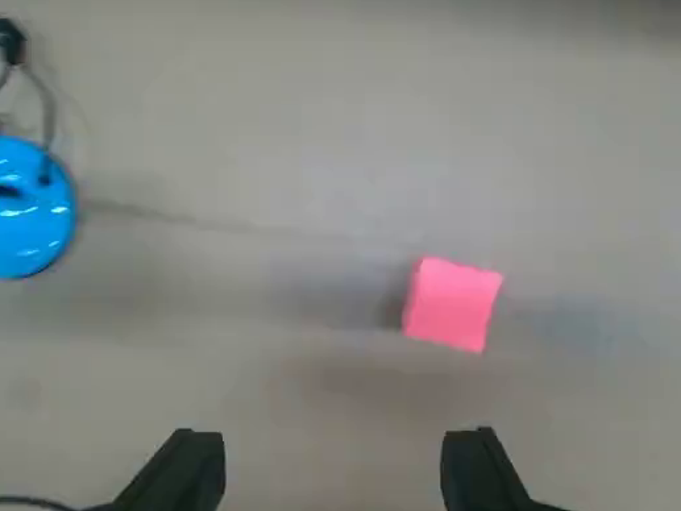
How far into the scene is the surface at (224, 178), counting from the camera?
a: 19.9 inches b: 35.7 inches
a
Is the surface at (208, 52) more than 10 inches from where the picture was taken?
a: Yes b: No
a
Please tell me the depth of the surface at (376, 96) as seen from the camera.
a: 7.4 inches b: 19.4 inches c: 12.0 inches d: 31.5 inches
b
How far away does the surface at (420, 357) sit from the point where this was shot?
a: 19.5 inches b: 9.2 inches
a
The surface at (79, 449) — depth?
a: 14.2 inches b: 9.8 inches c: 20.6 inches d: 30.0 inches
c
What's the camera's distance to the surface at (169, 250)?
a: 5.6 inches b: 10.6 inches c: 3.0 inches d: 20.2 inches
d
